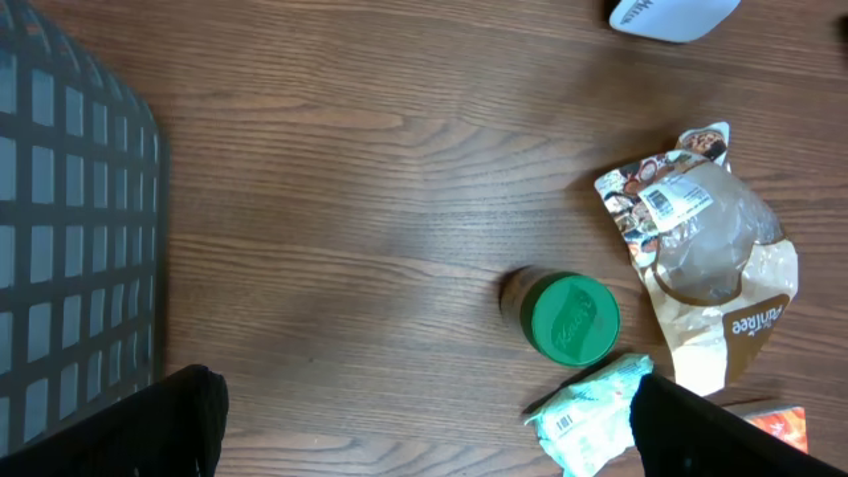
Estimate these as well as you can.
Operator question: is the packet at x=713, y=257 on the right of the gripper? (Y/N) Y
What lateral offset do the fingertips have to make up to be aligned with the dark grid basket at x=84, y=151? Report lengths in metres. left by 0.178
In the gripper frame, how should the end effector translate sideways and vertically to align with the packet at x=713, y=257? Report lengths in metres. right by 0.241, down by 0.099
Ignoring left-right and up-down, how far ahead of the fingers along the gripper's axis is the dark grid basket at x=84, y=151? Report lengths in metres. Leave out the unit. 0.148
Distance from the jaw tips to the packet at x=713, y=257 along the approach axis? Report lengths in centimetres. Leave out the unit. 24.5
